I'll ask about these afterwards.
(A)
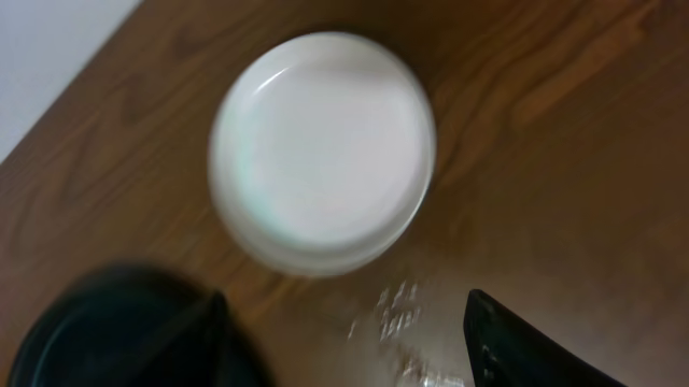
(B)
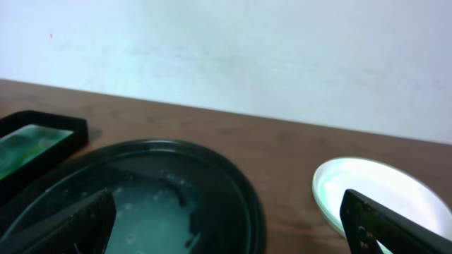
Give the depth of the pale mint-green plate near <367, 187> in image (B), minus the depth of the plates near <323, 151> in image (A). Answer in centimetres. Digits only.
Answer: 9.6
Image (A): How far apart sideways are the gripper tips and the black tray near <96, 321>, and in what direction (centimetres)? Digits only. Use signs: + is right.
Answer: -26.4
